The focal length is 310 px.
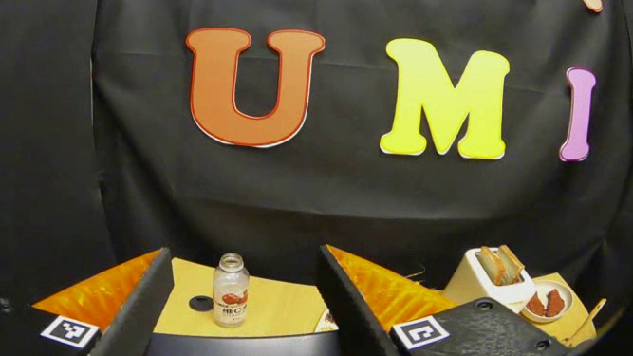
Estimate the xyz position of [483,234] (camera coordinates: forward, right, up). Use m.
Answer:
(0.752, 0.477, -0.199)

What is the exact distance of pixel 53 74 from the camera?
45.1 centimetres

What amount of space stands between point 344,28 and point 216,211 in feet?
1.882

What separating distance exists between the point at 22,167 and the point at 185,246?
1.629 feet

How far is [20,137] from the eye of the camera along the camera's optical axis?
16.43 inches

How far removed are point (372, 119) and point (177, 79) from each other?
0.465m

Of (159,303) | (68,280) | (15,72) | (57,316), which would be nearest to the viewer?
(57,316)

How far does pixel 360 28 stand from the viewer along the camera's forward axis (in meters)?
0.598

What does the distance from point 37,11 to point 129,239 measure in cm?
74.8

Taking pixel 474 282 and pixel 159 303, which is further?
pixel 474 282

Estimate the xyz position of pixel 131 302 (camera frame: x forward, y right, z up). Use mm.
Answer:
(91, -65, -58)

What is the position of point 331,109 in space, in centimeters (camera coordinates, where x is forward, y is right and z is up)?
(64.9, 3.6, 16.8)

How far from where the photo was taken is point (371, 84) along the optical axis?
2.093 ft

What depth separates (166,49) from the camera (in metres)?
0.587

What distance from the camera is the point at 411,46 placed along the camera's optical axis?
0.612 metres

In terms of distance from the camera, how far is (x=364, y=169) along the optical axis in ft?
2.267

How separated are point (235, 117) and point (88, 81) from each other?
1.302 ft

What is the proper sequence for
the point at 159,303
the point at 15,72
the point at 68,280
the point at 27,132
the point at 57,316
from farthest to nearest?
the point at 68,280
the point at 27,132
the point at 15,72
the point at 159,303
the point at 57,316

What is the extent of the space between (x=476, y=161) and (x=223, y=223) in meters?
0.654

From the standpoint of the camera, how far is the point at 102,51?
0.548m

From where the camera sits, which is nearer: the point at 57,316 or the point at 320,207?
the point at 57,316

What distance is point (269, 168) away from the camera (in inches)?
26.76

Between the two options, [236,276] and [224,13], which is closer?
[236,276]
